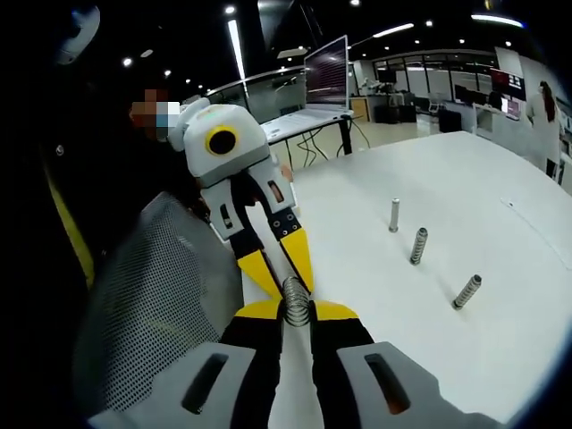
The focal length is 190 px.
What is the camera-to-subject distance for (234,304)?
0.256 metres

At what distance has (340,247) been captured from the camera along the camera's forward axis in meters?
0.285

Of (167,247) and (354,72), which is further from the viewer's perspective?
(354,72)

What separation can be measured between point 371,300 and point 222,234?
18.3cm

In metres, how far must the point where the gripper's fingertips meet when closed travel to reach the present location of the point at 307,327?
0.096

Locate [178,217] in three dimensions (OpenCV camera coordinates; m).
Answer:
(-0.175, -0.002, 0.252)

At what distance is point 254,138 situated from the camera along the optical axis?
0.151 meters

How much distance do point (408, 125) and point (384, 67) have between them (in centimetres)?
233.1

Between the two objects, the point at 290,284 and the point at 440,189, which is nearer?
the point at 290,284

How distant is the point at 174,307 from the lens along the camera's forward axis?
167 millimetres

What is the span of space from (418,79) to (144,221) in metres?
6.705

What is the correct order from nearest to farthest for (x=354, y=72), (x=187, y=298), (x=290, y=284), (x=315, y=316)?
(x=315, y=316) → (x=290, y=284) → (x=187, y=298) → (x=354, y=72)

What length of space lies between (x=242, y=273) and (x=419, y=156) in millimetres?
583

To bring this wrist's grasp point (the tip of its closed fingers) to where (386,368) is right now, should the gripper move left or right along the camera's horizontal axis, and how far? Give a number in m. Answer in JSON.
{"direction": "right", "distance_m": 0.027}

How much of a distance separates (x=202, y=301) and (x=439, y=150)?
0.773 metres

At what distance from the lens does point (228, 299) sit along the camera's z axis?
0.825ft

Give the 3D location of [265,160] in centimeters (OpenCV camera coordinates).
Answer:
(-2.6, -5.7, 17.8)

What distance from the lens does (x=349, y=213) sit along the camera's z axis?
1.137 feet

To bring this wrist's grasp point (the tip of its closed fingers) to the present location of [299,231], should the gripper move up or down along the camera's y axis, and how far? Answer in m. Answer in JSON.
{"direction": "up", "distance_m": 0.052}

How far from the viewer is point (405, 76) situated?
382.3cm

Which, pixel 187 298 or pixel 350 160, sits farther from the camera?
pixel 350 160

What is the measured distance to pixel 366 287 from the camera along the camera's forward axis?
8.55 inches

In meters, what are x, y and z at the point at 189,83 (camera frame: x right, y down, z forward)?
(-2.936, -3.850, 3.769)

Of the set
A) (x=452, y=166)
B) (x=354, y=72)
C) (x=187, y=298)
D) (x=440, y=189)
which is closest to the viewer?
(x=187, y=298)

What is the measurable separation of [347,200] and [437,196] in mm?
204

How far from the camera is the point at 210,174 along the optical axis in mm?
156

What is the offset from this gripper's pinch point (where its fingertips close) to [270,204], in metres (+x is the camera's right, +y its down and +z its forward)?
(-0.023, -0.074, 0.035)
